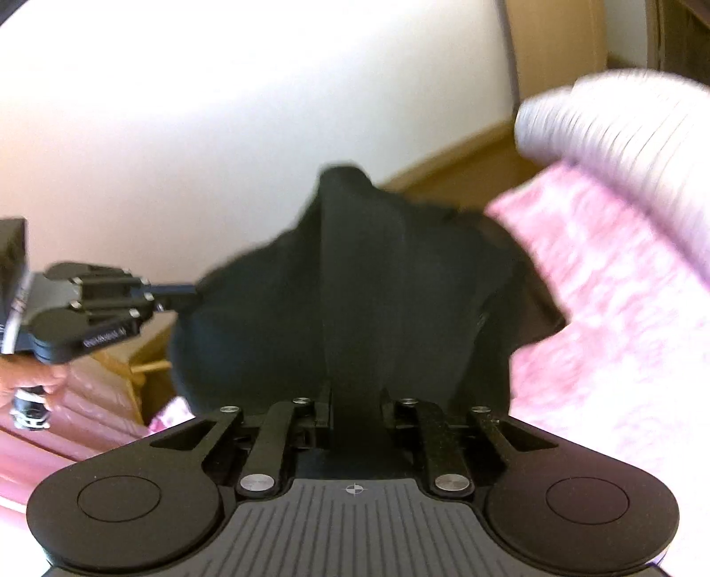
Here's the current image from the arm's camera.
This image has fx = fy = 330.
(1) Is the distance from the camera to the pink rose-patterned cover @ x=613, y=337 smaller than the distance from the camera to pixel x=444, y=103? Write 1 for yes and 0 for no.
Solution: 1
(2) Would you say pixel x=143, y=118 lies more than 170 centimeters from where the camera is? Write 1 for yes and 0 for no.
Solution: 0
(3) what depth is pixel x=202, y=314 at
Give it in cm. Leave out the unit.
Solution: 23.1
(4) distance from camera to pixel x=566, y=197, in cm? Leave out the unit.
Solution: 33.7
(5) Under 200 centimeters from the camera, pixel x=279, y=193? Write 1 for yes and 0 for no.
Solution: 1
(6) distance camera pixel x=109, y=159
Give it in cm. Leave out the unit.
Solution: 72.7
